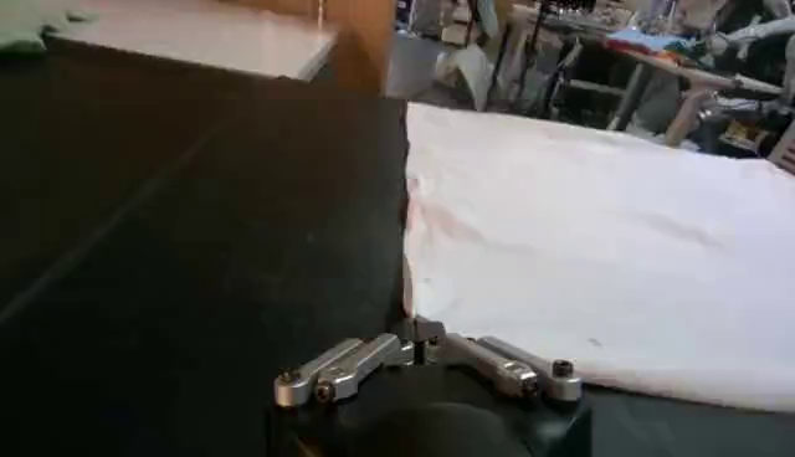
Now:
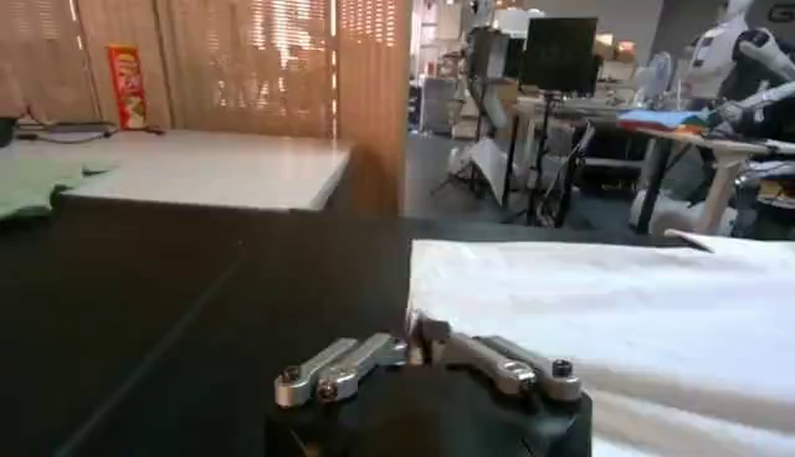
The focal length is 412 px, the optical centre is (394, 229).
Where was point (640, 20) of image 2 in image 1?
out of view
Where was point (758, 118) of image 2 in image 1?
[741, 55]
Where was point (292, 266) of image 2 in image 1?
[283, 120]
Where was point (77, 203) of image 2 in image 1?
[68, 46]
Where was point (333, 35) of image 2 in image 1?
out of view
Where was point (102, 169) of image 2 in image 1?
[85, 17]
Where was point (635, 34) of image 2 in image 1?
out of view
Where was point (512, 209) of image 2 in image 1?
hidden
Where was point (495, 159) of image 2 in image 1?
[480, 69]
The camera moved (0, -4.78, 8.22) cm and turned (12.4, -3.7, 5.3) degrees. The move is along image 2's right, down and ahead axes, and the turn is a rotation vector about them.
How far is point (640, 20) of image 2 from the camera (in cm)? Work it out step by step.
In image 1: out of view, so can't triangulate
Estimated depth ≈ 657.9 cm
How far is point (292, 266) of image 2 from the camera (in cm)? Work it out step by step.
In image 1: (283, 120)
Lens distortion: small
Corrected for the turn = (283, 120) rotated by (-12.4, 3.7, -5.3) degrees = (309, 221)
Shift in y = 221 − 266 = -45 px
Pixels from centre = 221 − 229 = -8 px
Depth = (focal length × move down − pixels from centre × move ahead) ÷ shift = (412 × (-4.78) − (-8) × 8.22) ÷ (-45) = (-1969.36 − (-65.76)) ÷ (-45) = -1903.6 ÷ (-45) = 42.3 cm
